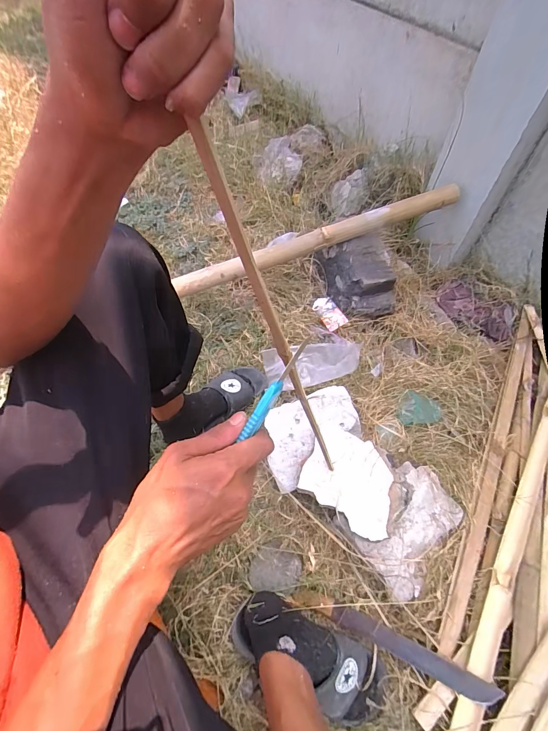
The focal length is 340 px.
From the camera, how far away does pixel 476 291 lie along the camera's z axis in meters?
0.883

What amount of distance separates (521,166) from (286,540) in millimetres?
920

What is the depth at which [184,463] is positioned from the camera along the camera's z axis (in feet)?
0.810

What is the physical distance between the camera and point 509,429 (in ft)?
2.247

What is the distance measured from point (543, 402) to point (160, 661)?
2.618 feet

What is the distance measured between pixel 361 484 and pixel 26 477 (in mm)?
451

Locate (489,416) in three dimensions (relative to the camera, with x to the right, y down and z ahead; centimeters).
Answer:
(45.2, 10.7, 70.5)

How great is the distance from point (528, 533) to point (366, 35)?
4.156 ft

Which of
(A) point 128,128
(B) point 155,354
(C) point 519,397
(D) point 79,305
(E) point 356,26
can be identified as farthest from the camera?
(E) point 356,26

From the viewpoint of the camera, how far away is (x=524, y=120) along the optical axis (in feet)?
2.154

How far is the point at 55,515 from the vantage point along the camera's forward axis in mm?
301

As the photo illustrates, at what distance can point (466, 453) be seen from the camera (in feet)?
2.186

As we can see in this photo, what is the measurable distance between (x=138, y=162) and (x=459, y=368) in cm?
77.4

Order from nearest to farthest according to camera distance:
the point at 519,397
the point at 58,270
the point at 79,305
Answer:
the point at 58,270 → the point at 79,305 → the point at 519,397

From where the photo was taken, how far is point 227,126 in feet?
4.472

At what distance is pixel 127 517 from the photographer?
0.784ft

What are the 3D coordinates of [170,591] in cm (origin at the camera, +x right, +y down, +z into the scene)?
(-16.8, 36.8, 54.7)

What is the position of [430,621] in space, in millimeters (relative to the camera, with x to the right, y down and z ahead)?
(249, 406, 535)

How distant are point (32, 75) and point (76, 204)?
2133mm

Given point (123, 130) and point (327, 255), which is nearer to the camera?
point (123, 130)

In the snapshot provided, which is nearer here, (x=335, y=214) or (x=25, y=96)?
(x=335, y=214)

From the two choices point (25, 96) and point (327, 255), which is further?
point (25, 96)

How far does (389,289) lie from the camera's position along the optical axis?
83.1 centimetres
